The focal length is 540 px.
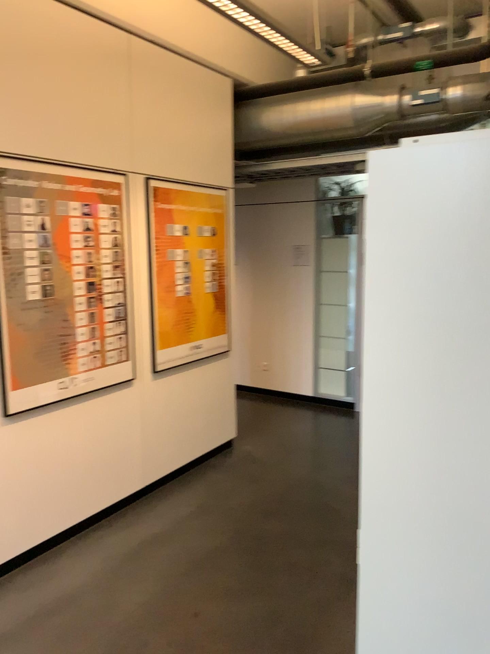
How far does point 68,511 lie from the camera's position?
316 centimetres

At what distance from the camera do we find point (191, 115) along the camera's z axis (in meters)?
3.91

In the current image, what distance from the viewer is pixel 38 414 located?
2.94 m

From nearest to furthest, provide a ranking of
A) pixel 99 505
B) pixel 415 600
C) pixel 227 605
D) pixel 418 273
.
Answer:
pixel 418 273
pixel 415 600
pixel 227 605
pixel 99 505

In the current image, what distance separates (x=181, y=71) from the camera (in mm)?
3768

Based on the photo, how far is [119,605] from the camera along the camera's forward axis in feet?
8.45

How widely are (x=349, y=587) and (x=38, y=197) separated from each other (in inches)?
99.7

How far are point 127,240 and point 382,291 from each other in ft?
8.06

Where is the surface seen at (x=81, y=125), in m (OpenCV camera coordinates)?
(-0.91, -1.09, 3.05)

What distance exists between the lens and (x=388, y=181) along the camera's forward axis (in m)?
1.18

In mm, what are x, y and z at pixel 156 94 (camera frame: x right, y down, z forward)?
(-576, -1468, 3549)

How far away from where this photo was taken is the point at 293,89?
429cm

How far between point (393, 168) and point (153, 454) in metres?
3.04

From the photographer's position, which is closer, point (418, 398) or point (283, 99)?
point (418, 398)

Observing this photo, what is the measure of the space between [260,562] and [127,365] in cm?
143

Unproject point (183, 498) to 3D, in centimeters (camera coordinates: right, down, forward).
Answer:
(-40, 119, 365)

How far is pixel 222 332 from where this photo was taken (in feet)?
14.5

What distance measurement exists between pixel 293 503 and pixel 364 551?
2.38 metres

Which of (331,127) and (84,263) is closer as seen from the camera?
(84,263)

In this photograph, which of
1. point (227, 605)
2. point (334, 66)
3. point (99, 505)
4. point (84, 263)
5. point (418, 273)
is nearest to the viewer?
point (418, 273)

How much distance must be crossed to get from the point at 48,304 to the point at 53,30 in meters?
1.44

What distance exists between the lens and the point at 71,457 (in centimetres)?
316

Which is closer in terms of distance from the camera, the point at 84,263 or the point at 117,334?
the point at 84,263
